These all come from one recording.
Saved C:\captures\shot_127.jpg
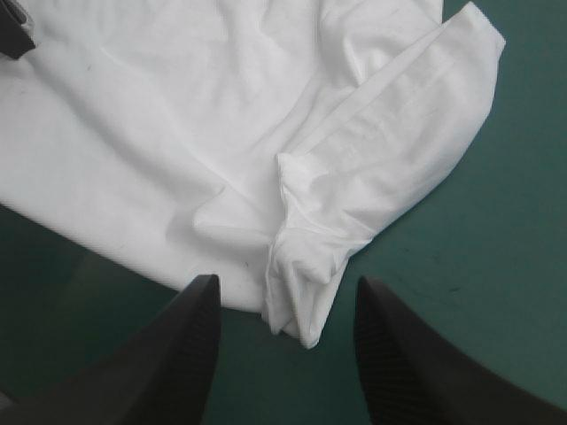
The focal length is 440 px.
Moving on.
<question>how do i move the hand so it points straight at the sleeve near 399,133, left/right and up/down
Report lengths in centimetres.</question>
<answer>Right by 8 cm, then up by 0 cm.</answer>
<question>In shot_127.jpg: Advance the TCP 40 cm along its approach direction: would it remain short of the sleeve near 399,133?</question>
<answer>No.</answer>
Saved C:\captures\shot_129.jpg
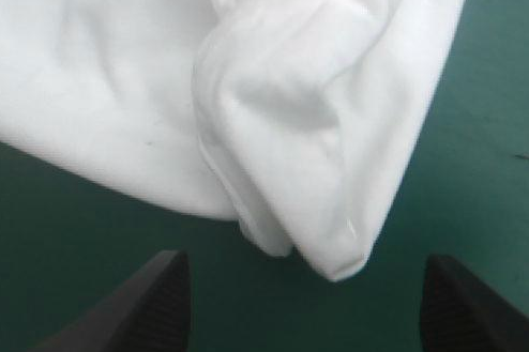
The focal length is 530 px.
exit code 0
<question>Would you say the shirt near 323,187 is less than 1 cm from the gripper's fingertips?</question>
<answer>No.</answer>
